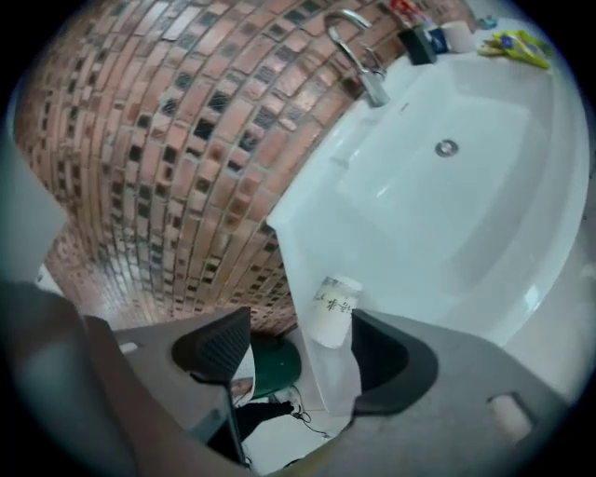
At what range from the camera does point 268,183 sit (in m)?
0.407

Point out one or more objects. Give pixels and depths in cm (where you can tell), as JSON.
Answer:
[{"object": "white sink counter", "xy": [483, 232]}, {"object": "white paper cup", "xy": [334, 311], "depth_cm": 16.0}]

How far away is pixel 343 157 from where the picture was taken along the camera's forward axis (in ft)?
1.085

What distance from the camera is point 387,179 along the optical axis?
0.295 metres

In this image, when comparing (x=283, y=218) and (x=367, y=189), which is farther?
(x=283, y=218)

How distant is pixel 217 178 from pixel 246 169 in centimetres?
8.8

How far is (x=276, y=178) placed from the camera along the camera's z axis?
404 mm

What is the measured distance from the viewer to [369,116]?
288 mm

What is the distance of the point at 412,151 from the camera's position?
244 mm

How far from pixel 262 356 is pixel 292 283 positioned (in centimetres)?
103.2

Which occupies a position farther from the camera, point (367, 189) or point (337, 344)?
point (367, 189)

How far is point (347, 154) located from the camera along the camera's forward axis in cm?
32.1

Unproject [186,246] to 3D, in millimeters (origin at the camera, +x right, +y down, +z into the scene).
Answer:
(-425, 30, 451)

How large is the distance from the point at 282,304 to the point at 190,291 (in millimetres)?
581

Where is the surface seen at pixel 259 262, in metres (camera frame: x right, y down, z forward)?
(-0.175, 0.105, 0.604)

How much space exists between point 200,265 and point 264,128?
0.561 meters

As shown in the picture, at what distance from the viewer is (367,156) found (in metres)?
0.296

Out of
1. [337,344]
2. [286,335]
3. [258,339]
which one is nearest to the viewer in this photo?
[337,344]
